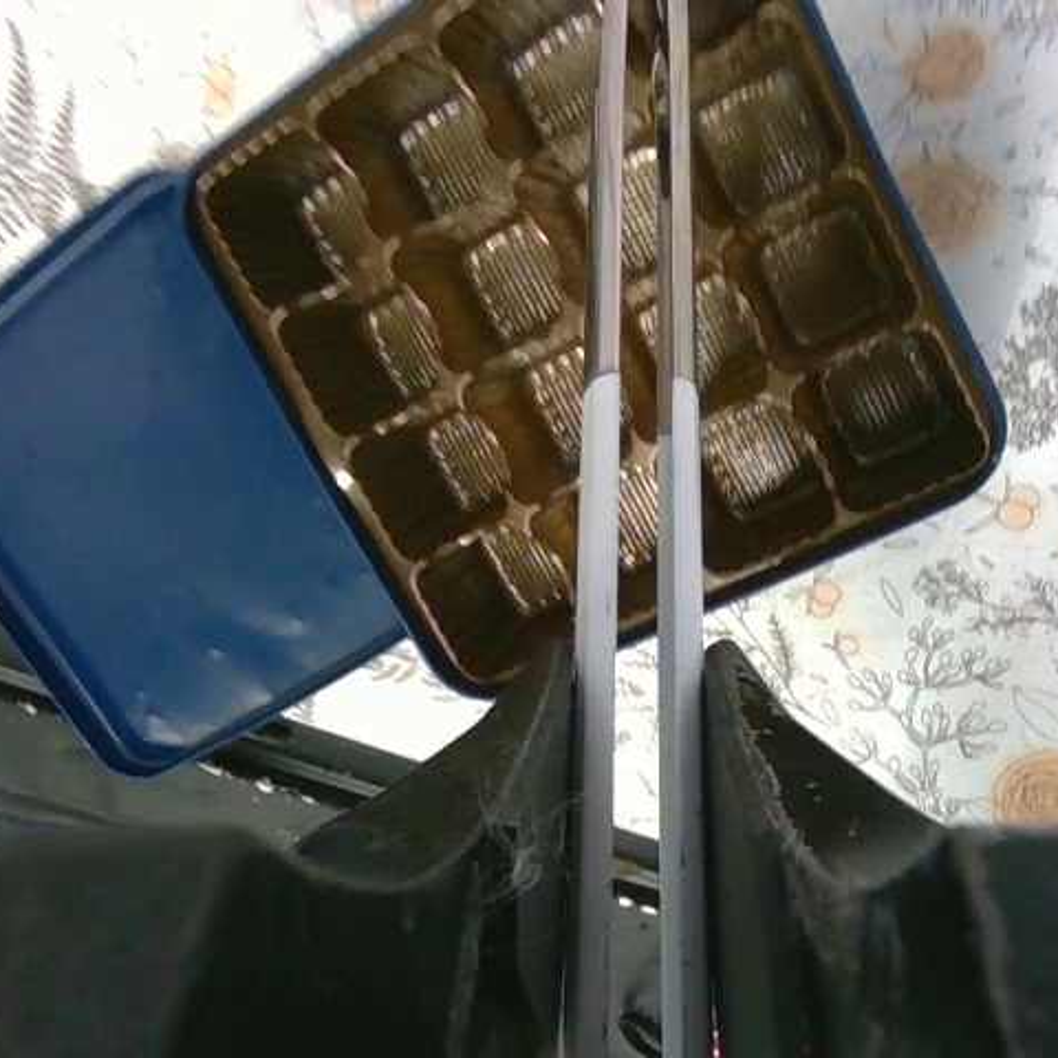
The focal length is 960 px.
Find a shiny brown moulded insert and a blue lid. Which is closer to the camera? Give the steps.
Shiny brown moulded insert: pixel (393, 203), depth ≈ 29.4 cm
Blue lid: pixel (102, 461), depth ≈ 36.9 cm
Compare the depths: 29.4 < 36.9
Closer to the camera: shiny brown moulded insert
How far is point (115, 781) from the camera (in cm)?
41.3
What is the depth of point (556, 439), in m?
0.31
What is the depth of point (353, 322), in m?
0.30
